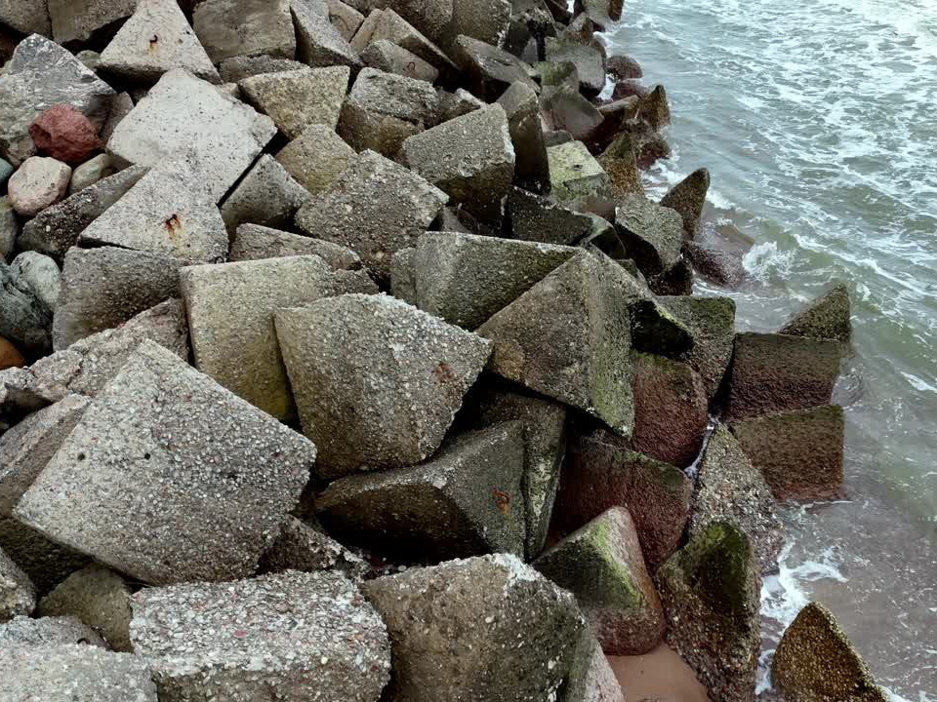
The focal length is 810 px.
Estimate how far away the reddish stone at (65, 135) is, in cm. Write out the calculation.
Edges: (29, 134), (99, 134)
Physical size ≈ 33.4 cm
Size in pixels = 99 - 29 = 70 px
Depth = focal length × physical size / size in pixels = 810 × 33.4 / 70 = 386.5 cm
